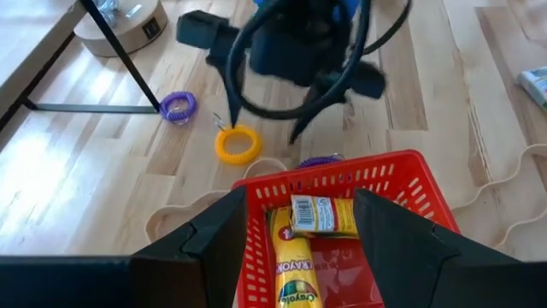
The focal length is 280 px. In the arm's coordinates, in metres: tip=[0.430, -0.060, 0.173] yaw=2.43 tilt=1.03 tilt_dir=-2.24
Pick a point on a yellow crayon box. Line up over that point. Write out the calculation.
Yellow crayon box: at (294, 274)
Going straight down, the gripper lands at: (302, 280)
Error right in the picture ≈ -0.005 m
Error up in the picture ≈ 0.005 m
Picture right, in the arm's axes = (cos(yaw), sin(yaw)) = (cos(2.43), sin(2.43)) = (-0.757, 0.653)
Picture up, in the arm's axes = (-sin(yaw), cos(yaw)) = (-0.653, -0.757)
Move = error right × picture right + error up × picture up = -0.005 × (-0.757, 0.653) + 0.005 × (-0.653, -0.757) = (0.001, -0.007) m
Goal = tip + move = (0.430, -0.060) + (0.001, -0.007) = (0.431, -0.067) m
Length of the move = √(0.001² + (-0.007)²) = 0.007 m
Lined up before the move (within 0.02 m)? 0.007 < 0.02, so yes
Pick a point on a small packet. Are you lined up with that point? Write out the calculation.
Small packet: at (320, 213)
Going straight down, the gripper lands at: (302, 280)
Error right in the picture ≈ 0.018 m
Error up in the picture ≈ 0.048 m
Picture right, in the arm's axes = (cos(yaw), sin(yaw)) = (cos(2.43), sin(2.43)) = (-0.757, 0.653)
Picture up, in the arm's axes = (-sin(yaw), cos(yaw)) = (-0.653, -0.757)
Move = error right × picture right + error up × picture up = 0.018 × (-0.757, 0.653) + 0.048 × (-0.653, -0.757) = (-0.045, -0.025) m
Goal = tip + move = (0.430, -0.060) + (-0.045, -0.025) = (0.385, -0.085) m
Length of the move = √((-0.045)² + (-0.025)²) = 0.051 m
Lined up (within 0.02 m)? 0.051 ≥ 0.02, so no
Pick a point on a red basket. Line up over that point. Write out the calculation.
Red basket: at (346, 272)
Going straight down, the gripper lands at: (302, 280)
Error right in the picture ≈ 0.037 m
Error up in the picture ≈ 0.015 m
Picture right, in the arm's axes = (cos(yaw), sin(yaw)) = (cos(2.43), sin(2.43)) = (-0.757, 0.653)
Picture up, in the arm's axes = (-sin(yaw), cos(yaw)) = (-0.653, -0.757)
Move = error right × picture right + error up × picture up = 0.037 × (-0.757, 0.653) + 0.015 × (-0.653, -0.757) = (-0.038, 0.013) m
Goal = tip + move = (0.430, -0.060) + (-0.038, 0.013) = (0.392, -0.047) m
Length of the move = √((-0.038)² + 0.013²) = 0.040 m
Lined up before the move (within 0.02 m)? 0.040 ≥ 0.02, so no
